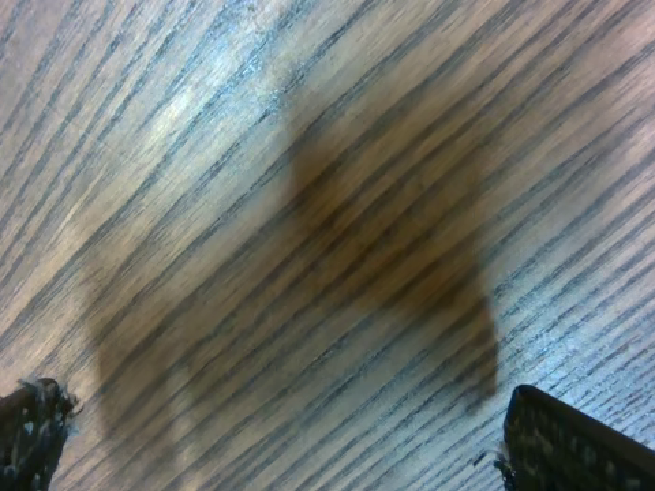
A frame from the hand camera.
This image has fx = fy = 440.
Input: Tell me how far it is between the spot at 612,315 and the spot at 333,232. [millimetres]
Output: That's roughly 63 mm.
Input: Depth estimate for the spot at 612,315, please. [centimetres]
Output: Its depth is about 10.1 cm.
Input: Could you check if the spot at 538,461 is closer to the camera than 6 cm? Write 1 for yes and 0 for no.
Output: 0
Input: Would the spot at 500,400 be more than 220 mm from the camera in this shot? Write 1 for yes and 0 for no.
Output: 0
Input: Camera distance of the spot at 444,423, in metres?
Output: Its depth is about 0.110 m.
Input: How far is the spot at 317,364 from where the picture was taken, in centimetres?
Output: Roughly 10.6 cm.
